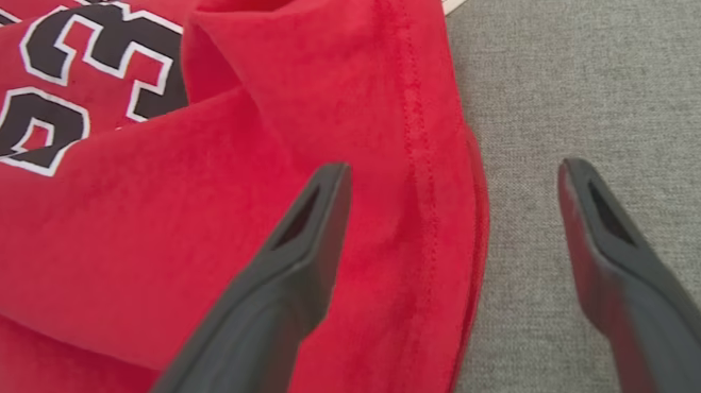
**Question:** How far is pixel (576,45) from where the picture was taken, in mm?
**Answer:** 182

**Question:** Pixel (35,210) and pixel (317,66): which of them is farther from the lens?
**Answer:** pixel (35,210)

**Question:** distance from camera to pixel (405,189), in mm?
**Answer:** 155

